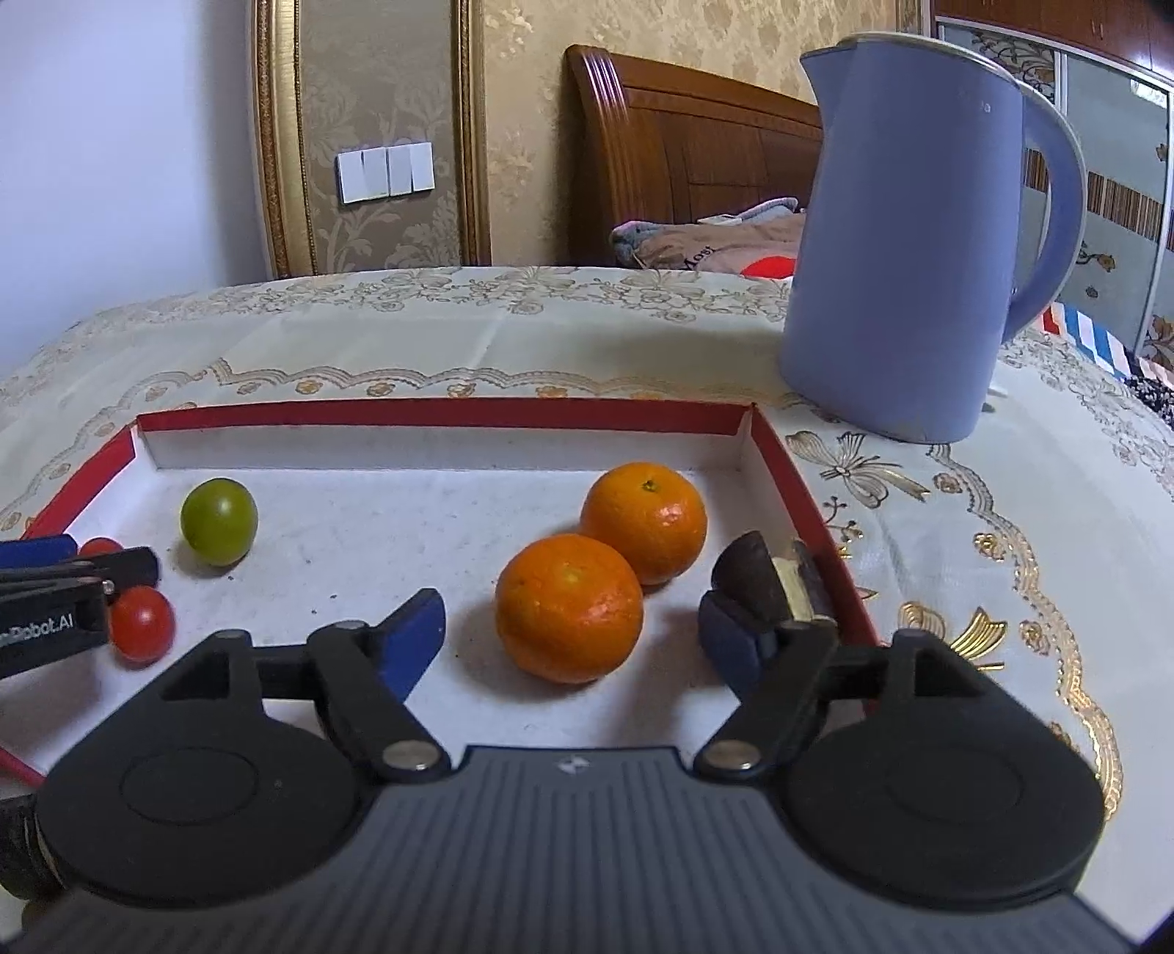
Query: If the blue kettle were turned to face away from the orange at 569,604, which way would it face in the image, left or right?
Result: Right.
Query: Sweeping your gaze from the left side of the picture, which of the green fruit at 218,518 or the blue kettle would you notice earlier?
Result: The green fruit.
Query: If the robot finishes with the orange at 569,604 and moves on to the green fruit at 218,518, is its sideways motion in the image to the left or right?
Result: Left.
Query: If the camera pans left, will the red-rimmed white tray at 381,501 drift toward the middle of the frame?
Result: Yes.
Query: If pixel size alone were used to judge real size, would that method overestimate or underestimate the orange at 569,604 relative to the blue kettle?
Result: Overestimate.
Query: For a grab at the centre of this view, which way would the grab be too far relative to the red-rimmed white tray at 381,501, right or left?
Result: Right.
